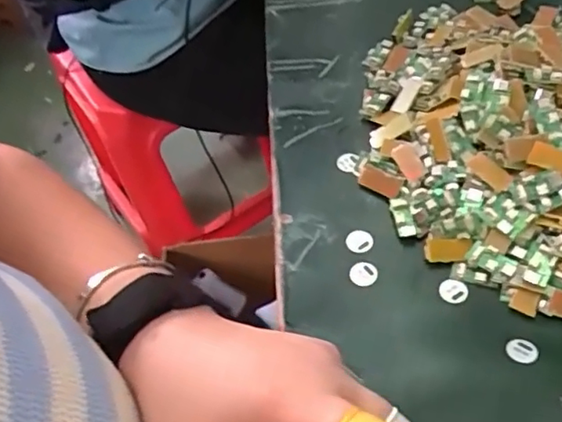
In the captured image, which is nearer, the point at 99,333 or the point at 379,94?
the point at 99,333

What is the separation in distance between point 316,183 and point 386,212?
58 millimetres

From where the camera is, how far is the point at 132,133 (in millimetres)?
938

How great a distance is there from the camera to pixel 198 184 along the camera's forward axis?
1.305 metres

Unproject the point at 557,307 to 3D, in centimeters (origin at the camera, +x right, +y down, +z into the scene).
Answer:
(16.3, 5.7, 31.8)

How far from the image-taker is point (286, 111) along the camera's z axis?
450mm

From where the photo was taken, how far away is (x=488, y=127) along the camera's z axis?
0.367 meters

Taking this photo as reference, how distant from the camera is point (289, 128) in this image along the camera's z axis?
44.2 centimetres

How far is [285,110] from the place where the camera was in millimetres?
451

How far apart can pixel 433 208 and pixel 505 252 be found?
0.176 ft

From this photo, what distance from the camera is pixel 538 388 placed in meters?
0.297

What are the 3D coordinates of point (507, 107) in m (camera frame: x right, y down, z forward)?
(0.152, -0.069, 0.371)

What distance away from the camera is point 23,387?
208 mm

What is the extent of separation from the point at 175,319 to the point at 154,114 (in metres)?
0.677

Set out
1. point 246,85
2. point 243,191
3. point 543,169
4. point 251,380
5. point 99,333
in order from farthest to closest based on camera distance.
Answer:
1. point 243,191
2. point 246,85
3. point 543,169
4. point 99,333
5. point 251,380

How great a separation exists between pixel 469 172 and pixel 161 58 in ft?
1.715

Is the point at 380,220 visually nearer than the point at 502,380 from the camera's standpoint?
No

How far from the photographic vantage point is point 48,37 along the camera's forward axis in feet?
3.010

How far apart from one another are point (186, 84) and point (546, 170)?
60.3 centimetres

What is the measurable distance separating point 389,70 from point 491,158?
127 millimetres

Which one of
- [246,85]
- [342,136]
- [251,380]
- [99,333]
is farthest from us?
[246,85]

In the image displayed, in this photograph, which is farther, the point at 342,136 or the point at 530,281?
the point at 342,136

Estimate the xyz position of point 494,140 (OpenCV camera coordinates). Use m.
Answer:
(0.141, -0.047, 0.365)
